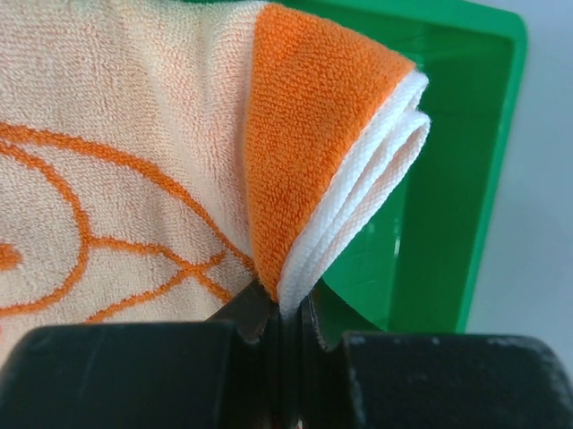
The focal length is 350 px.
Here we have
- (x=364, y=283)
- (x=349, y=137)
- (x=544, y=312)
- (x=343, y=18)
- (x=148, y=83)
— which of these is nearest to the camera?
(x=349, y=137)

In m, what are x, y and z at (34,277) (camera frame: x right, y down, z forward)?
(-0.095, 0.021, 0.128)

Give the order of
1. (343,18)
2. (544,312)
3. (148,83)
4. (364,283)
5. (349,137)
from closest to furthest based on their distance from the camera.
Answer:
(349,137) < (148,83) < (343,18) < (544,312) < (364,283)

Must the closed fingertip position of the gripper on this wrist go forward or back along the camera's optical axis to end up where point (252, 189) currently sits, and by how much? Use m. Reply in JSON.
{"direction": "back", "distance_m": 0.040}

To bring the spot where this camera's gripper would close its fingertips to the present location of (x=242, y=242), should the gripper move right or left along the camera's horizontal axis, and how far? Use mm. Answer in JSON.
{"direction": "left", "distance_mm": 18}

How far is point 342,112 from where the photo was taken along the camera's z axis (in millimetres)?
100

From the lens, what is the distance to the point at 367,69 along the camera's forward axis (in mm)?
100

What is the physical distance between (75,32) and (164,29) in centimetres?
2.8

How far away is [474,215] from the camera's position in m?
0.21

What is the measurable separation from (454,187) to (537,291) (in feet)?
0.26

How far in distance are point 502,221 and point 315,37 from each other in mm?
179

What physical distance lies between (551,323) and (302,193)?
0.633 ft

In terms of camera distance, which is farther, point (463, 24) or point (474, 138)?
point (474, 138)

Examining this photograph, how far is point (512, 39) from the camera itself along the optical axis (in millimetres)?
179

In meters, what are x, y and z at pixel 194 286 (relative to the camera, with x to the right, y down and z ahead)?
(-0.040, 0.027, 0.144)

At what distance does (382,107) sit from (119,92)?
90 millimetres

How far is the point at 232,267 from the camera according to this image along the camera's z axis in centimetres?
14.3

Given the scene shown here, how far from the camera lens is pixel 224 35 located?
0.11 m

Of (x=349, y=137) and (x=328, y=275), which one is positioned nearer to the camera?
(x=349, y=137)

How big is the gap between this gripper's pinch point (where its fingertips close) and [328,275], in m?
0.10

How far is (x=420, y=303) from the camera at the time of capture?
0.26 meters

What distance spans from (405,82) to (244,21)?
0.06 meters

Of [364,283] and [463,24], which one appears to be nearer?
[463,24]

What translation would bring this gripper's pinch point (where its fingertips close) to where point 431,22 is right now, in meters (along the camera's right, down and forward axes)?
(0.063, -0.106, 0.006)

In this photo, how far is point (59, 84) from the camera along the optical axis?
117 mm

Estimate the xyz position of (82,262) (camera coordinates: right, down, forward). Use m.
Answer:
(-0.080, 0.016, 0.132)

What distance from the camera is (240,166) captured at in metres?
0.12
